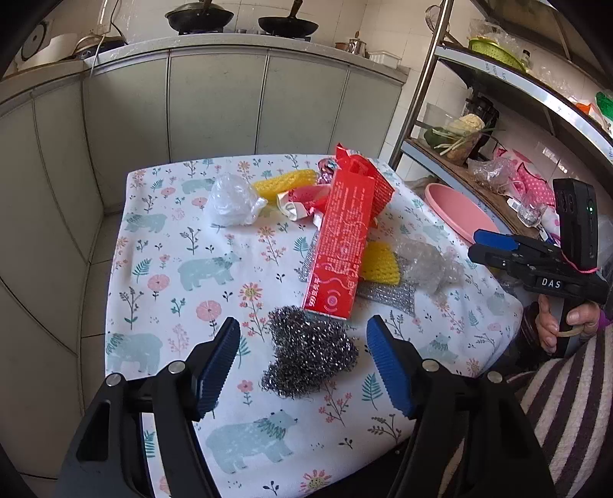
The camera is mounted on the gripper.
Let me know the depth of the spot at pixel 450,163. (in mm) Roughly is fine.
605
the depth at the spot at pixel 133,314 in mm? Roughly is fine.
164
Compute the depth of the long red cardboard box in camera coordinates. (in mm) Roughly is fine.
200
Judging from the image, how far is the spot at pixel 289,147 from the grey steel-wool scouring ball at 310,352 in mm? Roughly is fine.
1101
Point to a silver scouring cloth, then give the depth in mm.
387,295, 231 millimetres
